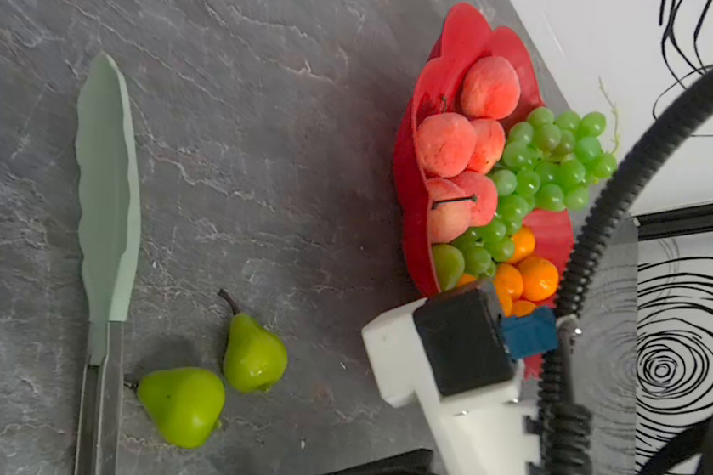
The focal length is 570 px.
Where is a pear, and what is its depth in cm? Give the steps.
Pixel: (184, 395)
Edge pixels: (167, 369), (209, 436)
Span in the image = sqrt((209 - 167)**2 + (436 - 369)**2) = 79 px
Actual span ~ 3.0 cm
Distance = focal length * actual span / span in the image = 570 * 3.0 / 79 = 21.6 cm
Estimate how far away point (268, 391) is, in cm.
29.3
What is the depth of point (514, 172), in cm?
43.5
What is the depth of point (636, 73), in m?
0.667
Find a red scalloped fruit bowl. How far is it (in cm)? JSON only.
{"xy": [467, 41], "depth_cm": 40.2}
